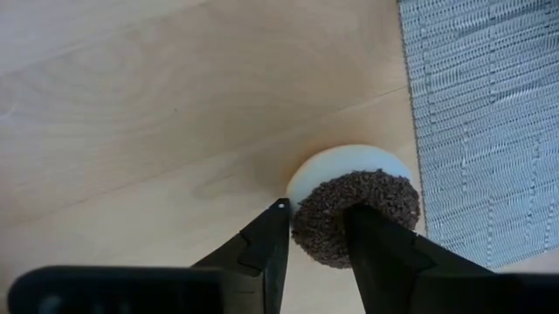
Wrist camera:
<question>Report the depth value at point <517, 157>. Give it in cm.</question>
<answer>Roughly 12.5 cm from the viewpoint.</answer>
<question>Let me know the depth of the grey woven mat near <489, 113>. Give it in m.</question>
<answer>Somewhere near 0.114 m.</answer>
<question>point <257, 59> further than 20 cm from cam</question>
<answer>nope</answer>
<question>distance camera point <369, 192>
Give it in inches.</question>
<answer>Estimated at 3.8 in.</answer>
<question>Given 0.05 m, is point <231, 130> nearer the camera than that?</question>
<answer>nope</answer>
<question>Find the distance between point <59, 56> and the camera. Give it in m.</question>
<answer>Point <59, 56> sits about 0.086 m away.</answer>
